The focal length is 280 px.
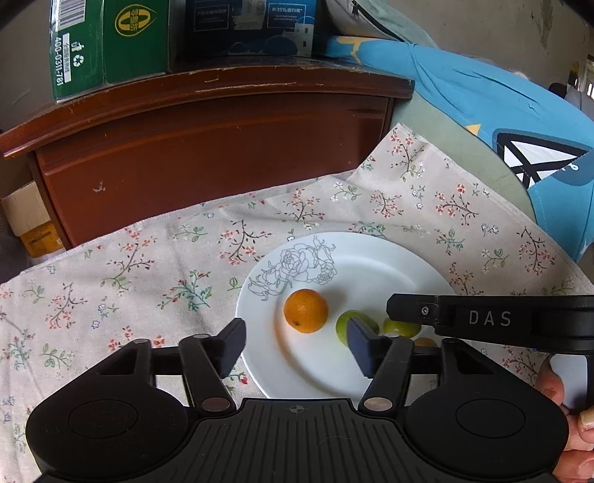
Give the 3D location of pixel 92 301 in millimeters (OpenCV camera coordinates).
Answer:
(-193, 42, 207)

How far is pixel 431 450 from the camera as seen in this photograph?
0.040 metres

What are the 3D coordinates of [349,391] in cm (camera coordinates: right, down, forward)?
(3.6, 9.4, 17.6)

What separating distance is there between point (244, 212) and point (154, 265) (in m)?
0.114

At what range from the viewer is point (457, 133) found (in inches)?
10.66

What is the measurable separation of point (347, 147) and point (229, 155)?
0.160 metres

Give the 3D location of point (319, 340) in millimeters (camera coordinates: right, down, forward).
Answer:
(16, 64, 205)

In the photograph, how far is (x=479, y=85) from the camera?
218 millimetres

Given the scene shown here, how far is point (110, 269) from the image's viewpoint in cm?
23.5

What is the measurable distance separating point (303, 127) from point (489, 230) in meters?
0.248

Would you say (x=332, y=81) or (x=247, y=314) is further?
(x=332, y=81)

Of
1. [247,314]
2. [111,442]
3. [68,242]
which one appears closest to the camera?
[111,442]

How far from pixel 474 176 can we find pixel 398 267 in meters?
0.142

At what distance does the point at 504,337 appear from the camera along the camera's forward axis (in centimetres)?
8.1

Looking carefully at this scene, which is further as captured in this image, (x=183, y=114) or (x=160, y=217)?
(x=160, y=217)

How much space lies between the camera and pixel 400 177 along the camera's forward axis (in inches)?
13.91

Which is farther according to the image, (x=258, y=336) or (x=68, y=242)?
(x=68, y=242)

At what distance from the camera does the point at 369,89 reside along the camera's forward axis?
0.911 ft

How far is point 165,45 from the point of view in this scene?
158 mm

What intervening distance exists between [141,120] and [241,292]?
0.596ft

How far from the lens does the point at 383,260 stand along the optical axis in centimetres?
26.8

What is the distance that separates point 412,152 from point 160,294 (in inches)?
13.00

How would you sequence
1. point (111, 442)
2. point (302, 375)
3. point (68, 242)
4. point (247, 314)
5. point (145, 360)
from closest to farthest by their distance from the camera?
point (111, 442) < point (145, 360) < point (302, 375) < point (247, 314) < point (68, 242)
